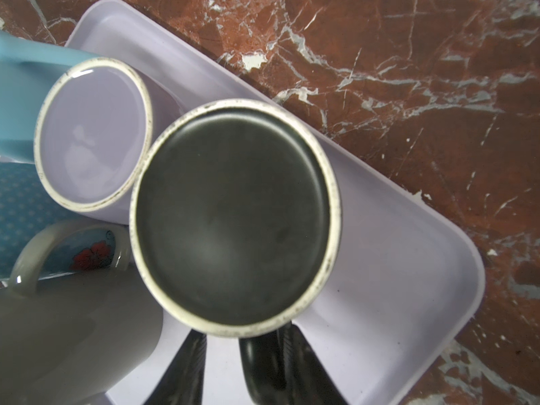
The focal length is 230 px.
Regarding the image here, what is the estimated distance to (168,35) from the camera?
0.622 feet

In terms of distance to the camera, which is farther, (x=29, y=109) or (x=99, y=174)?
(x=29, y=109)

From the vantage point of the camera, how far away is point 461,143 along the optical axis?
0.551 feet

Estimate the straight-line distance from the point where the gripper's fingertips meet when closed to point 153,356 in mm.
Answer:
136

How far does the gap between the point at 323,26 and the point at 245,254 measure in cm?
18.9

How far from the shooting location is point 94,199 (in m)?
0.100

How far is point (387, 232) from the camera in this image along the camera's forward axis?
164 millimetres

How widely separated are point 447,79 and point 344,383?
20.5 centimetres

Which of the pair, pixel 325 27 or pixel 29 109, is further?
pixel 325 27

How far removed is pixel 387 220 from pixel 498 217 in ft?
0.207

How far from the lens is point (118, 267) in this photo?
0.167 meters

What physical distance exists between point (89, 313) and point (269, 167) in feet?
0.446

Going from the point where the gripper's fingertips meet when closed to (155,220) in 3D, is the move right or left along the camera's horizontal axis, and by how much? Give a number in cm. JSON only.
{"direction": "left", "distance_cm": 3.0}

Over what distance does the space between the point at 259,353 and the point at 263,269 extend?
0.030 meters

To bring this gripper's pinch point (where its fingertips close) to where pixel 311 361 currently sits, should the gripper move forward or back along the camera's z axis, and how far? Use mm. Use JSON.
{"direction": "back", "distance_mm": 20}

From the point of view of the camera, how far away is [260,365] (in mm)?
80

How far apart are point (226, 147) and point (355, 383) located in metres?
0.166

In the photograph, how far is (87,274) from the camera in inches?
5.75

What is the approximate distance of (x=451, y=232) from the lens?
151 millimetres

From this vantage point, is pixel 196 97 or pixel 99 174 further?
pixel 196 97

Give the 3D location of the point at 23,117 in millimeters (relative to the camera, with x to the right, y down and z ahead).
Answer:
(-157, -51, 127)

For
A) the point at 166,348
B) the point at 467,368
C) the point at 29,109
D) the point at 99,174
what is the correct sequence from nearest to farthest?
the point at 99,174, the point at 29,109, the point at 467,368, the point at 166,348

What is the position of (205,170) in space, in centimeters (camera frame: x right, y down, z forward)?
(-2.5, -1.1, 8.3)

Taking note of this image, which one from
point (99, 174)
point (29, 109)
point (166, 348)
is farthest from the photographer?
point (166, 348)

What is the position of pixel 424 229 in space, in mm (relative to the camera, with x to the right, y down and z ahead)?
(98, 16, 161)

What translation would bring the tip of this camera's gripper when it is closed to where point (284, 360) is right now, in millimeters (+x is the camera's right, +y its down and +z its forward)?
(18, 3, -9)

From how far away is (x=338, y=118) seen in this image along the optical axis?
7.05 inches
